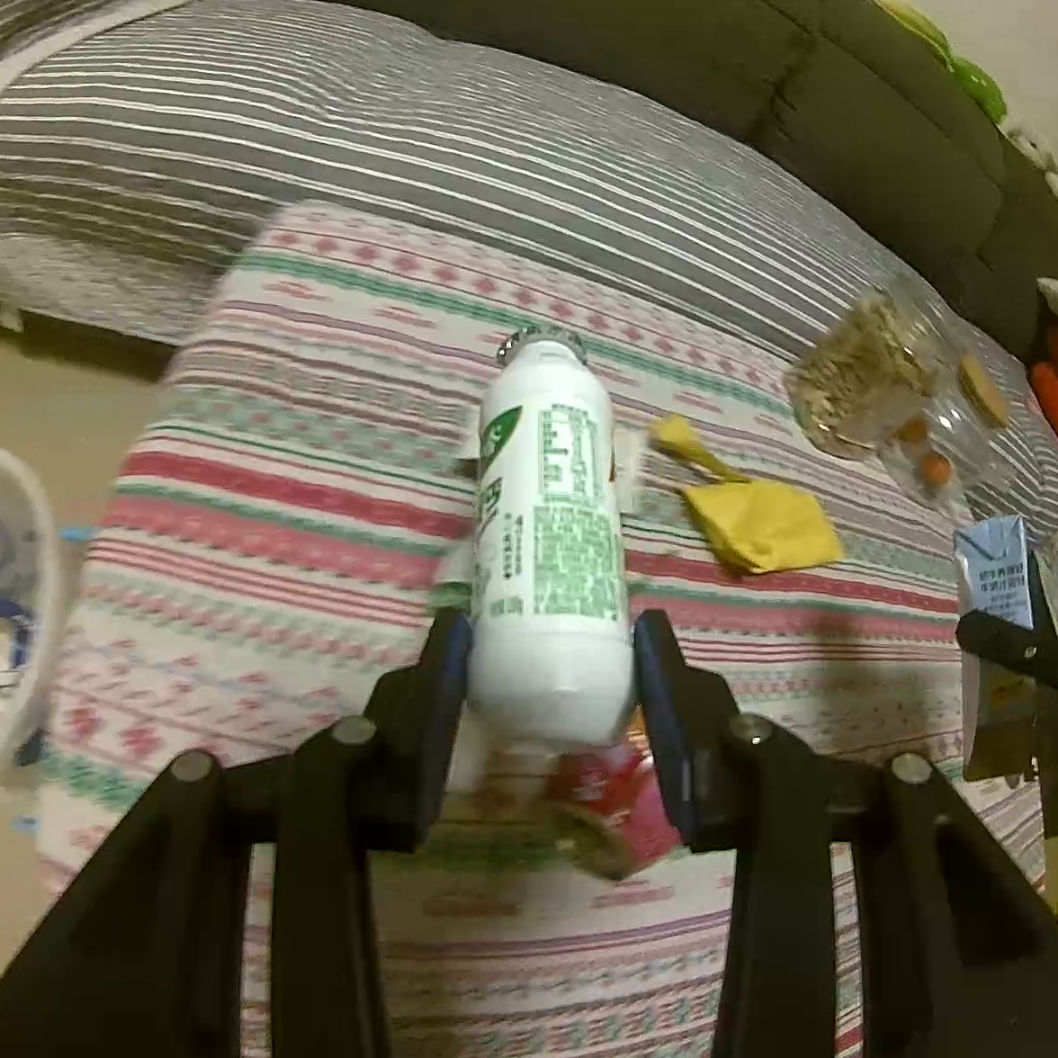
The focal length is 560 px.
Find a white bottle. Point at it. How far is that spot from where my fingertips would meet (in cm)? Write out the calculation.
Where the fingertips would meet: at (550, 633), depth: about 13.1 cm
White bottle: at (551, 667), depth: about 10.2 cm
Ahead = object depth - fingertip depth = 10.2 - 13.1 = -2.9 cm
Right of the fingertips: about 0.0 cm
Down from the fingertips: about -0.1 cm
Straight-line distance = sqrt(ahead^2 + right^2 + down^2) = sqrt((-2.9)^2 + 0.0^2 + (-0.1)^2) = 2.9 cm
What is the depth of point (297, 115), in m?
0.344
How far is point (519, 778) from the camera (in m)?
0.207
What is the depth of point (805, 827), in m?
0.057
